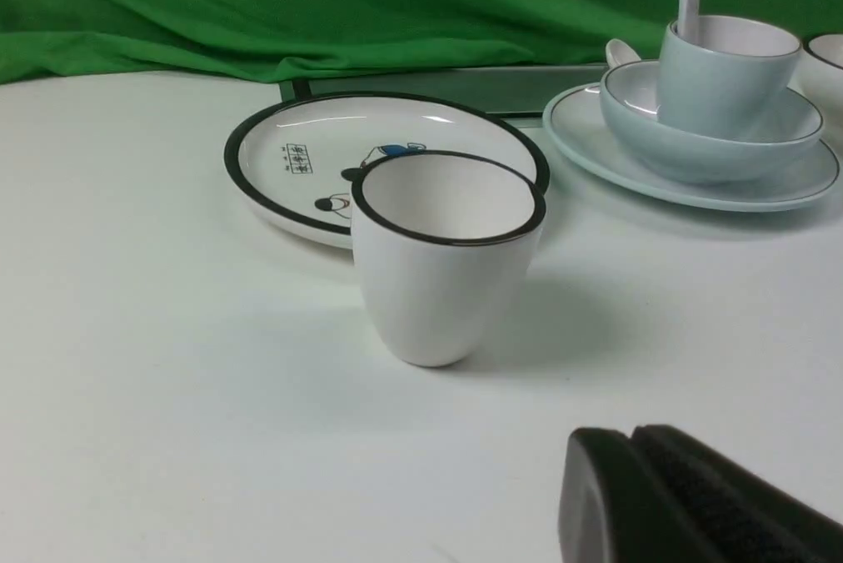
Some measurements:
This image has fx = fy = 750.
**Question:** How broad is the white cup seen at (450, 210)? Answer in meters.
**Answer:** approx. 0.067 m

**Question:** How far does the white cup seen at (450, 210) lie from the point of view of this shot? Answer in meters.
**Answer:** approx. 0.333 m

